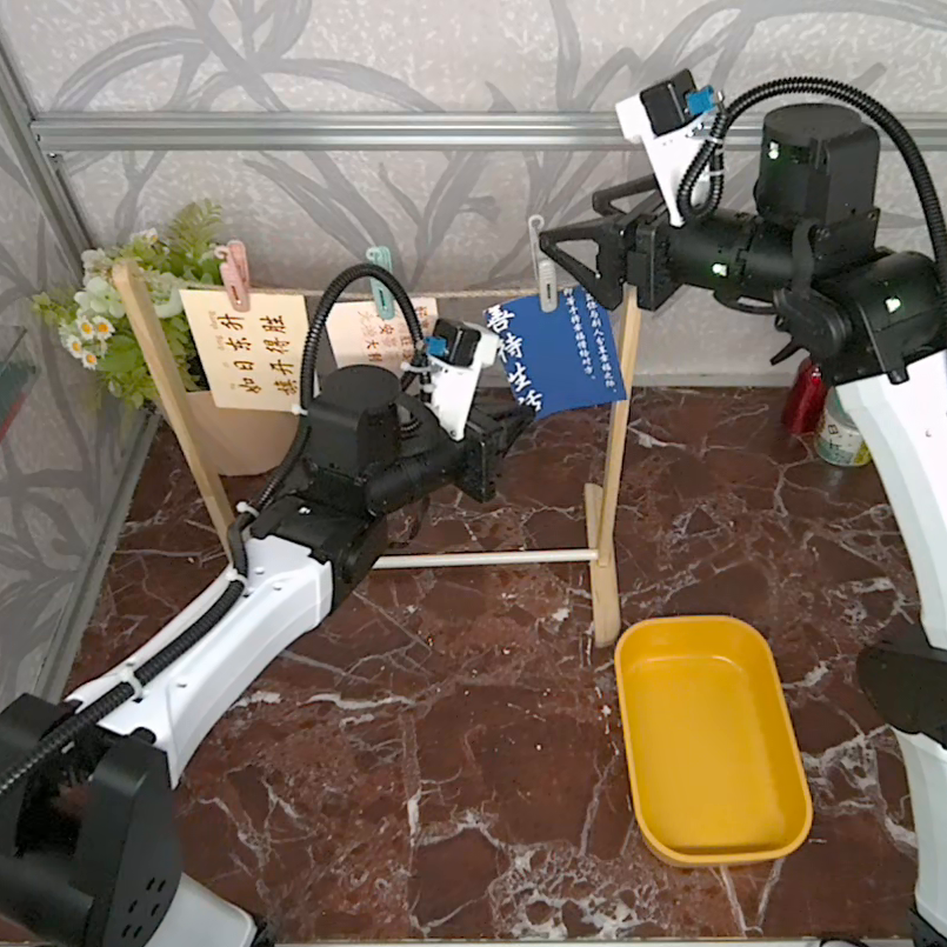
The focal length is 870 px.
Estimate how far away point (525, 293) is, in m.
0.695
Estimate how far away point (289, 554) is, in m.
0.586
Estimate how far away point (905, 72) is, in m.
0.935
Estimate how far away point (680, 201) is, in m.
0.576
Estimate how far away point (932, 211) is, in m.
0.521
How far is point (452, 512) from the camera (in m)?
1.091
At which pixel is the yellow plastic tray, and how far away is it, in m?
(708, 681), 0.945 m
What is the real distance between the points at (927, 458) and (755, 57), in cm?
59.3
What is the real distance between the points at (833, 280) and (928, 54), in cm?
57.2
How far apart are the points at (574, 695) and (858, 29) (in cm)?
76.1
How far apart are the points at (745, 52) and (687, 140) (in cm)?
43.3
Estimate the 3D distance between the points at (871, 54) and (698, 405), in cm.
47.7
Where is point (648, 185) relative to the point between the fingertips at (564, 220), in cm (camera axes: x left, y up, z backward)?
-6.4, 2.3, 1.3
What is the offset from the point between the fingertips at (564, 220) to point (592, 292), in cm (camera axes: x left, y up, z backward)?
-1.8, -6.4, 4.5
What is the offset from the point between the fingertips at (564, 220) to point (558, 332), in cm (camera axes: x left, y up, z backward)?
0.2, -7.8, -5.9
